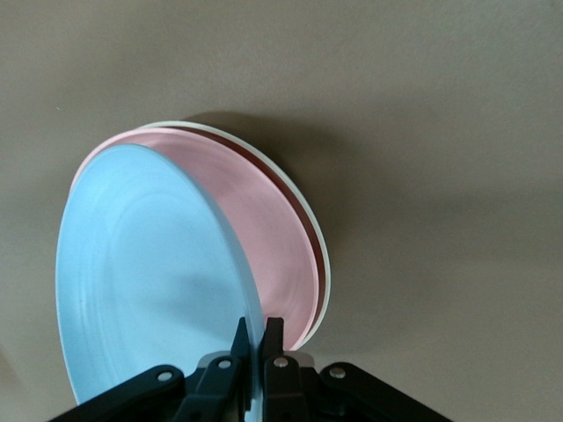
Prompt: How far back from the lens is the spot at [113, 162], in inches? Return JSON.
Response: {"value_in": 7.7}

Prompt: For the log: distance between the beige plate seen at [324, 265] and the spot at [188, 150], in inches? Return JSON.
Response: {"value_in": 4.4}

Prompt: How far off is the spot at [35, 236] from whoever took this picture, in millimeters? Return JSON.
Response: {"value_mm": 337}

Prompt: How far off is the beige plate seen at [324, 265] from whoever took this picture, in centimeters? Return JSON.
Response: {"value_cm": 22.0}

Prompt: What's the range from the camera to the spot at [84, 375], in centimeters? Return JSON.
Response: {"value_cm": 23.4}

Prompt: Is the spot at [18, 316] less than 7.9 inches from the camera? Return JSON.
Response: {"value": false}

